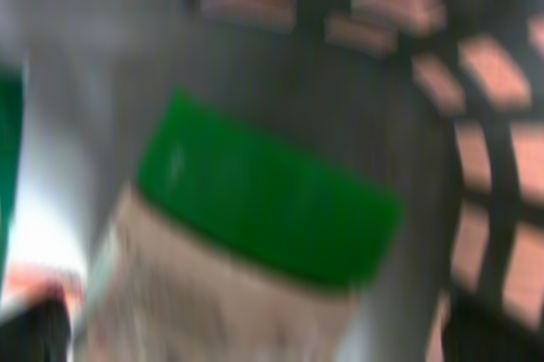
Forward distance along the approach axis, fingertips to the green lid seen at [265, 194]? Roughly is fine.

5 millimetres

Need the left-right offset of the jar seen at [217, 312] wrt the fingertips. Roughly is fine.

Left by 7 millimetres

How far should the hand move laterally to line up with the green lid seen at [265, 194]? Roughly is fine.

Right by 2 millimetres

